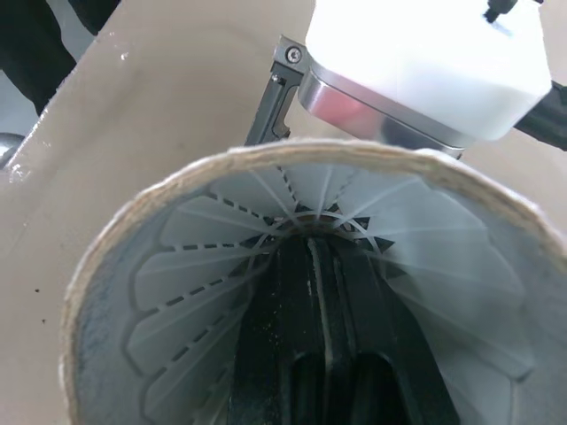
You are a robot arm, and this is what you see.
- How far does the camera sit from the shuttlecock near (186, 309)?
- approx. 2.7 in
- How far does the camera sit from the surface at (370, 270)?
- approx. 2.6 in
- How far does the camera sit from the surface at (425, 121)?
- approx. 2.9 in
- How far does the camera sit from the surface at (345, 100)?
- approx. 3.0 in
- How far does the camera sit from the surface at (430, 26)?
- approx. 2.5 in
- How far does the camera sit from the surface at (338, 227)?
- approx. 3.4 in
